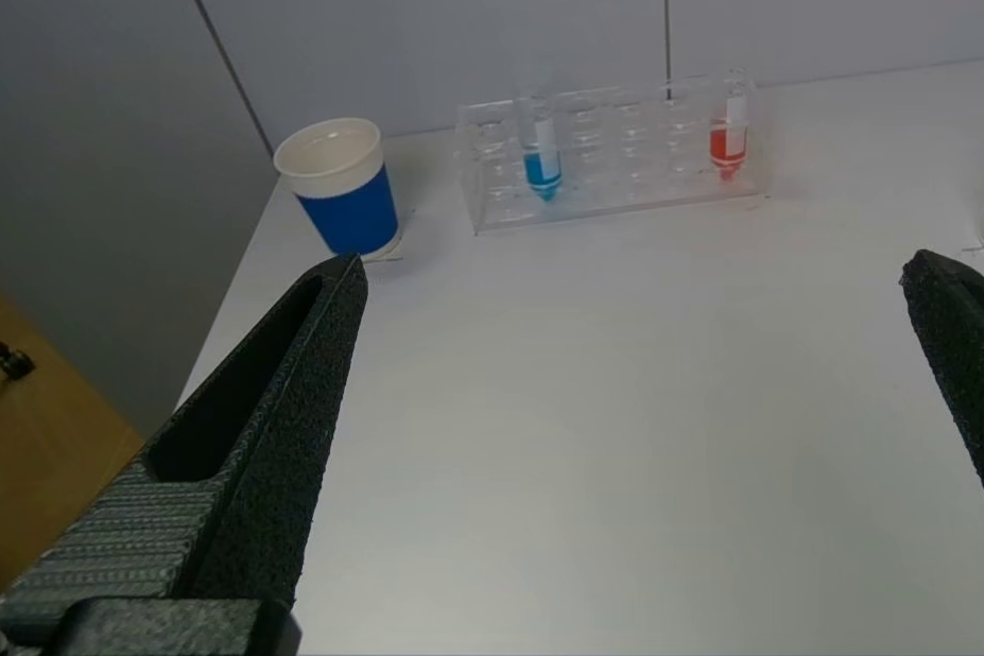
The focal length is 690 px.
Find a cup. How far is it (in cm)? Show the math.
Location: (330, 158)
Edges: (298, 200), (389, 182)
Apparent size = √((389 - 298)² + (200 - 182)²) = 93 px
Real size ≈ 6.5 cm
Distance = focal length · real size / apparent size = 690 · 6.5 / 93 = 48.2 cm
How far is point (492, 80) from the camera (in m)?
0.669
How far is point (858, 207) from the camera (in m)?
0.508
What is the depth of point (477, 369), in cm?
44.4
